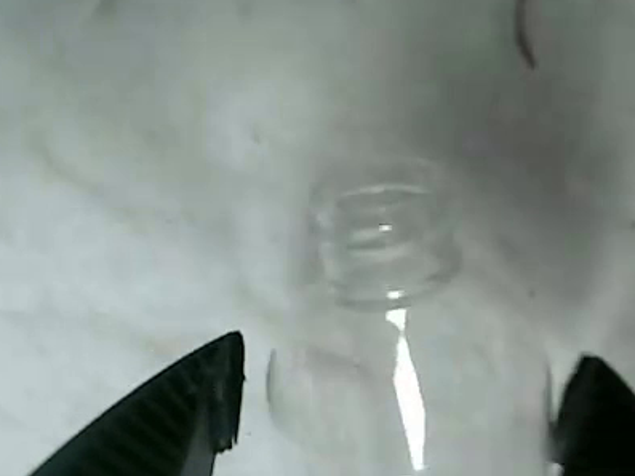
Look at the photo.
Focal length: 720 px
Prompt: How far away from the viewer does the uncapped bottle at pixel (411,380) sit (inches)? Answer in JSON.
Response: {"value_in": 5.4}

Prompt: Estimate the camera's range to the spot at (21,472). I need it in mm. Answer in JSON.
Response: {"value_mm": 160}

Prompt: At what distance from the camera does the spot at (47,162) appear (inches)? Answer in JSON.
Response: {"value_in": 5.1}

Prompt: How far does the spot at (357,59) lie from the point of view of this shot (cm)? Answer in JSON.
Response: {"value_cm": 11.4}

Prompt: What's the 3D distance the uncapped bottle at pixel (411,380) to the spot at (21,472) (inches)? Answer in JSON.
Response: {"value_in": 3.6}

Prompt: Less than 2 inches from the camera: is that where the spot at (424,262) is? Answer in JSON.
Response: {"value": false}

